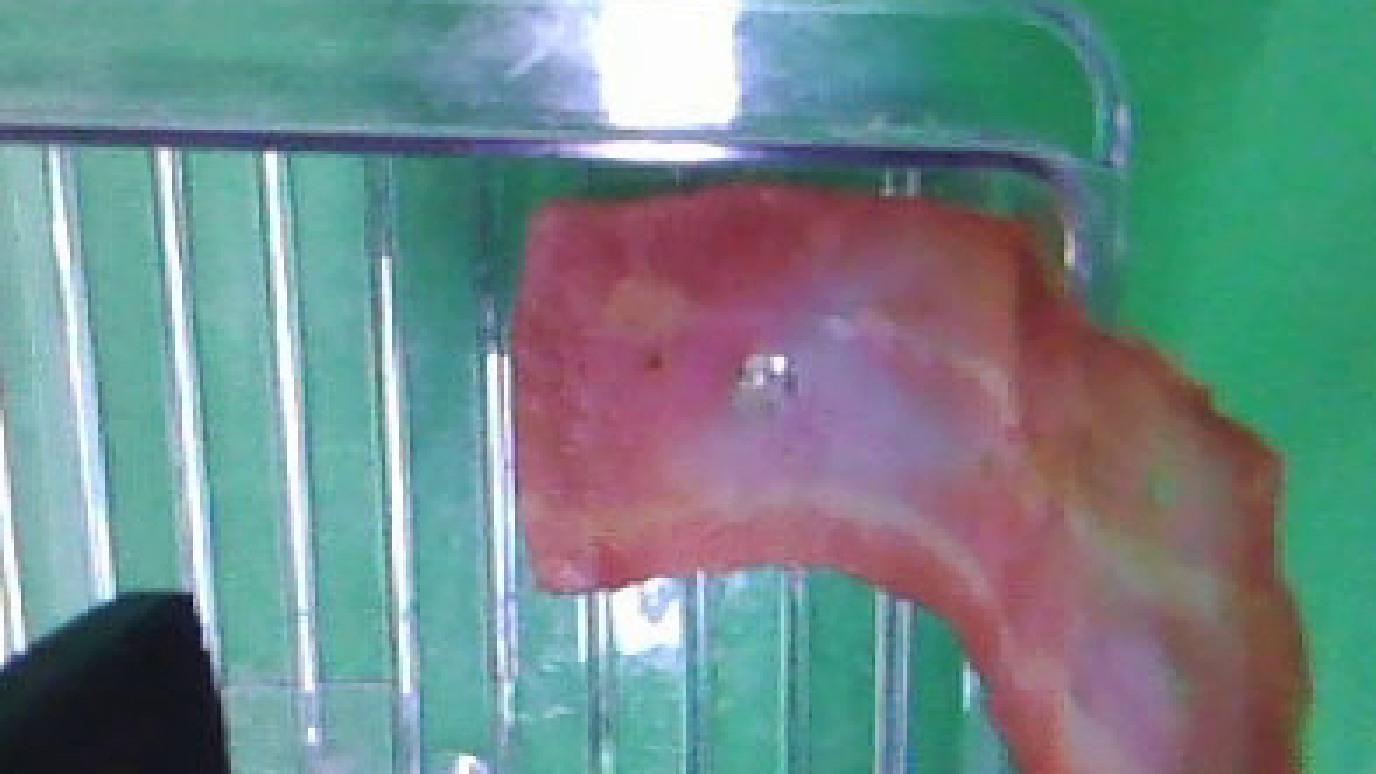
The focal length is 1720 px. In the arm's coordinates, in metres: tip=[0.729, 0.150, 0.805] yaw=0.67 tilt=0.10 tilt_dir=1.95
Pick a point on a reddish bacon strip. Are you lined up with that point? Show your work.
Reddish bacon strip: pixel (772, 376)
Going straight down, the gripper lands at: (889, 387)
Offset right in the image ≈ -0.013 m
Offset up in the image ≈ 0.000 m
Image right, in the arm's axes = (cos(yaw), sin(yaw)) = (cos(0.67), sin(0.67)) = (0.784, 0.621)
Image up, in the arm's axes = (-sin(yaw), cos(yaw)) = (-0.621, 0.784)
Move = offset right × image right + offset up × image up = -0.013 × (0.784, 0.621) + 0.000 × (-0.621, 0.784) = (-0.010, -0.008) m
Goal = tip + move = (0.729, 0.150) + (-0.010, -0.008) = (0.719, 0.142) m
Distance to move = √((-0.010)² + (-0.008)²) = 0.013 m
Lined up (within 0.02 m)? 0.013 < 0.02, so yes
